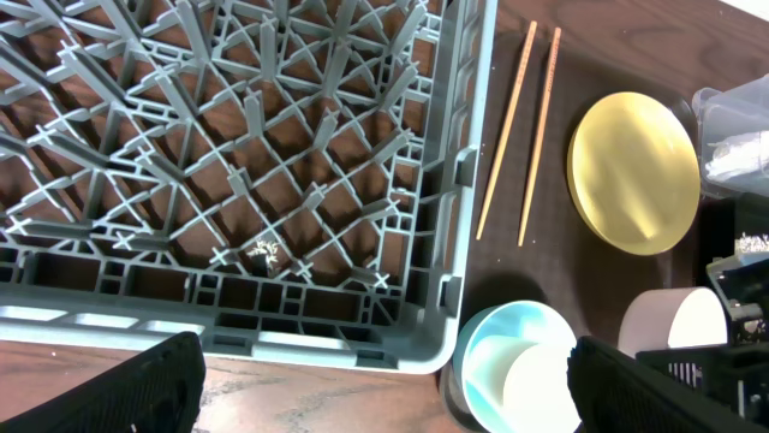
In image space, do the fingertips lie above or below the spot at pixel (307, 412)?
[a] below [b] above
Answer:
b
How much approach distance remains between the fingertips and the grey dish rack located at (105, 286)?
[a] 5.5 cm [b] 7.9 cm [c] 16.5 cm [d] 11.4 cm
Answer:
c
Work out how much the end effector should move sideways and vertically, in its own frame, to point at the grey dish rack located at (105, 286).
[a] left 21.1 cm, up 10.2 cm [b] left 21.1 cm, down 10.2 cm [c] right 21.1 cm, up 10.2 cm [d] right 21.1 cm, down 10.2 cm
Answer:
b
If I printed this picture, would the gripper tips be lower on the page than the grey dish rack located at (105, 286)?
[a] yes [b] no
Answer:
a
